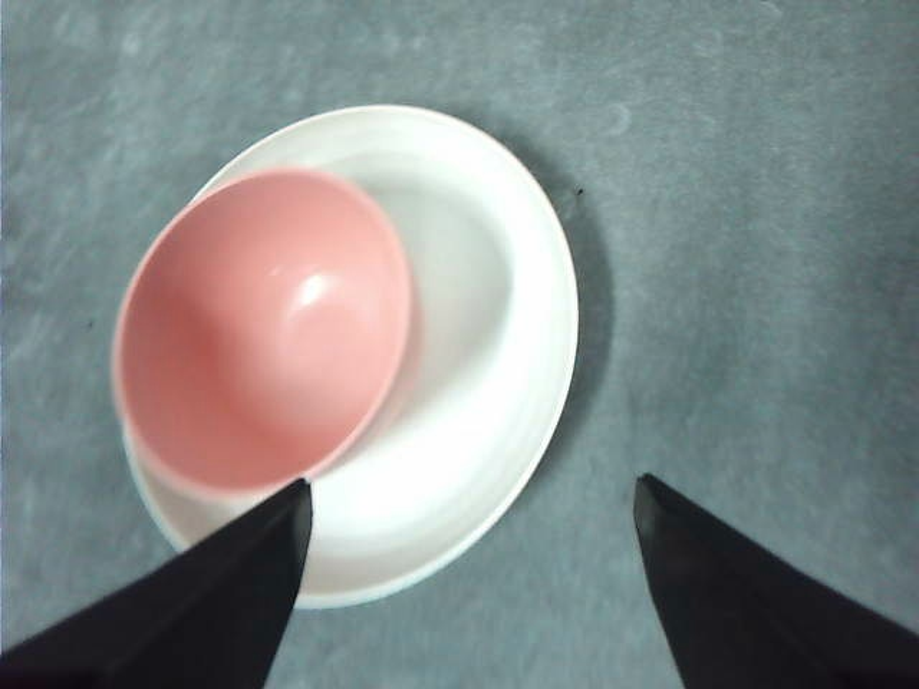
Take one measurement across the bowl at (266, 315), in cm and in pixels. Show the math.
Physical span ~ 12.1 cm
Opposite edges: (235, 493), (289, 169)
Span in pixels = sqrt((289 - 235)**2 + (493 - 169)**2) = 328 px
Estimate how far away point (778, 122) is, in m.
0.256
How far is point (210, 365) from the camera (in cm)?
27.5
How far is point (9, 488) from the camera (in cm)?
32.2
